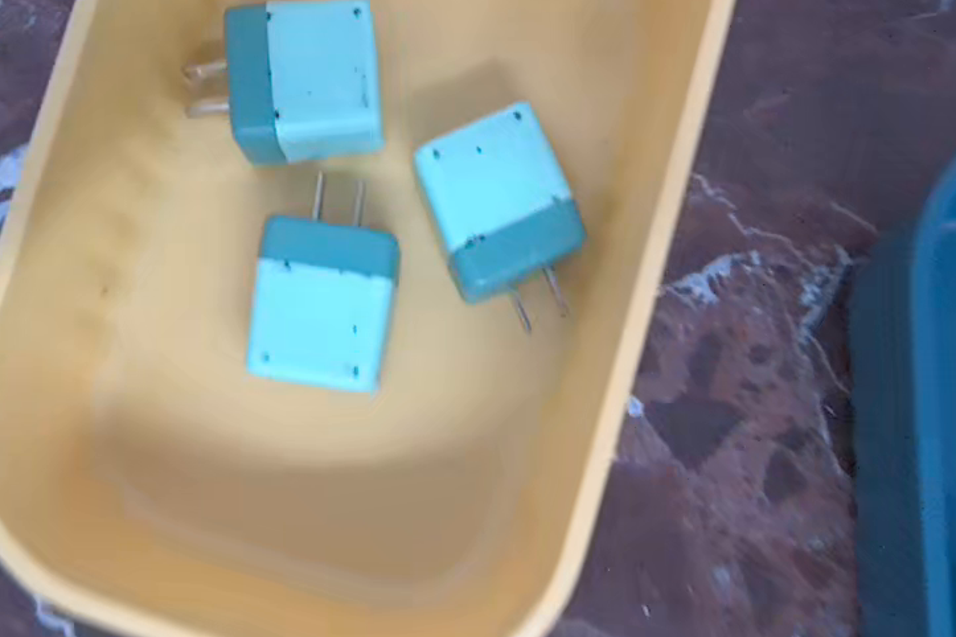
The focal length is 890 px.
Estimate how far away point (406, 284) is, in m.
0.290
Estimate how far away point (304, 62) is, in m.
0.268
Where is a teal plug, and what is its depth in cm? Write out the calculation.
Position in the image: (495, 187)
Endpoints: (444, 250), (571, 197)
Apparent size = √((571 - 444)² + (250 - 197)²) = 138 px
Real size ≈ 4.1 cm
Distance = focal length × real size / apparent size = 890 × 4.1 / 138 = 26.4 cm
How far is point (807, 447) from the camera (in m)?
0.295
